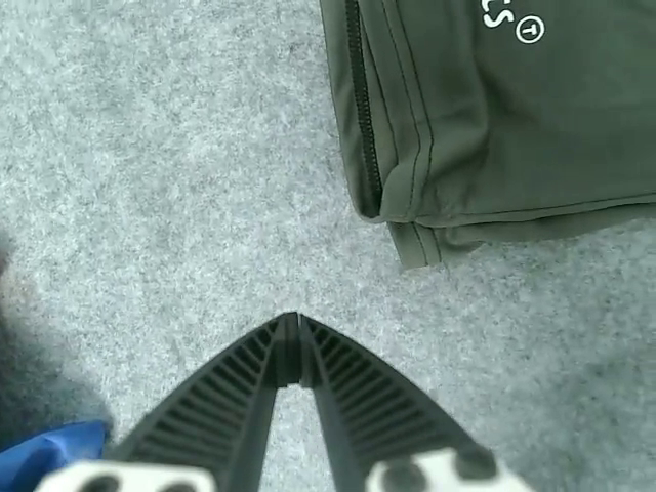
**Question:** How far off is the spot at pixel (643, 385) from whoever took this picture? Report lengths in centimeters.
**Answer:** 23.6

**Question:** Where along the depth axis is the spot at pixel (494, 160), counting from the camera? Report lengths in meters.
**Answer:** 0.224

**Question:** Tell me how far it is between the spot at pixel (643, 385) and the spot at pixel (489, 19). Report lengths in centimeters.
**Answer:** 19.8

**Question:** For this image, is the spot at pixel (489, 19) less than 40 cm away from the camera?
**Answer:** Yes

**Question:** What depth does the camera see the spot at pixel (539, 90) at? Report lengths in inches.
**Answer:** 8.7

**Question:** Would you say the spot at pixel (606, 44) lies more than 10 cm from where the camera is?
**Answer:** Yes

